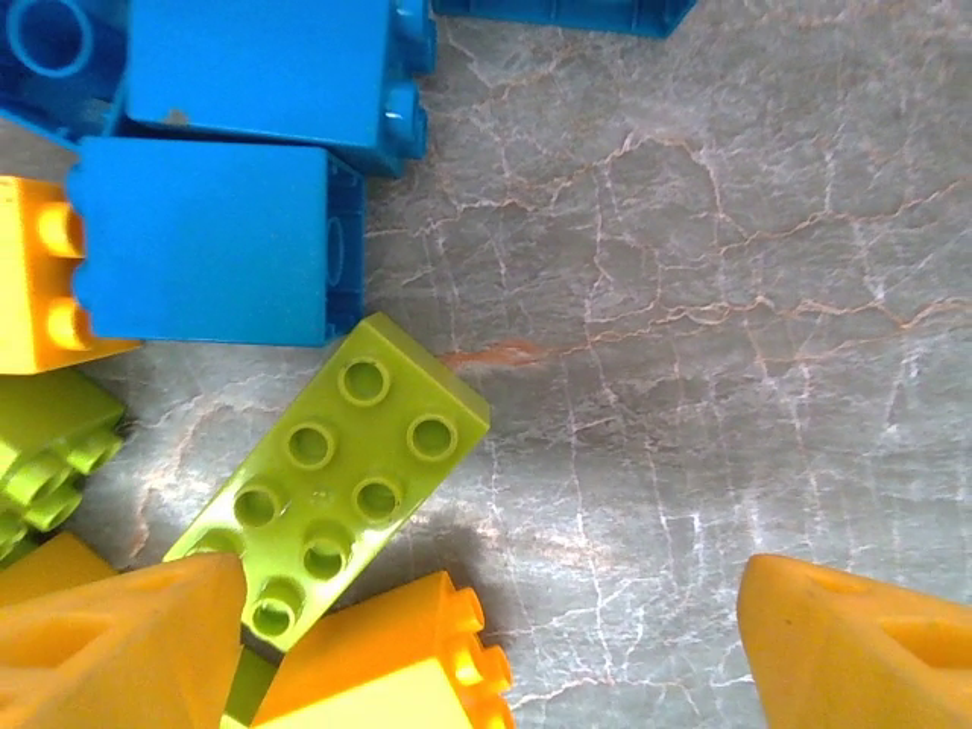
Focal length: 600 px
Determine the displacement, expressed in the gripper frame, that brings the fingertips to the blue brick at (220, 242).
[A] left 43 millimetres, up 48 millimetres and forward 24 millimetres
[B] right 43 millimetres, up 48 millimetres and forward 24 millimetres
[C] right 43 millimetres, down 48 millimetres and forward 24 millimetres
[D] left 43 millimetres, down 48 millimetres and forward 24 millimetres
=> A
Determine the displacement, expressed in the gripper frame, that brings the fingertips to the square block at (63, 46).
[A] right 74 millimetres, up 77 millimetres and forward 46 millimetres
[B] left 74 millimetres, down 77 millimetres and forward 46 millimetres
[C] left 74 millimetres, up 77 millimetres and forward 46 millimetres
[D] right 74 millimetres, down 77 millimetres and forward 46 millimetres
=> C
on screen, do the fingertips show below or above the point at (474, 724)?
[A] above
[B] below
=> A
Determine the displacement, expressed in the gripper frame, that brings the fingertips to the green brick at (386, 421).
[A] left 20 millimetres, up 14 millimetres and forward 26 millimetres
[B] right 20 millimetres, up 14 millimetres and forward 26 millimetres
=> A
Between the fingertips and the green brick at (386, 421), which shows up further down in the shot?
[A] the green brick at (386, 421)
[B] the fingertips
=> B
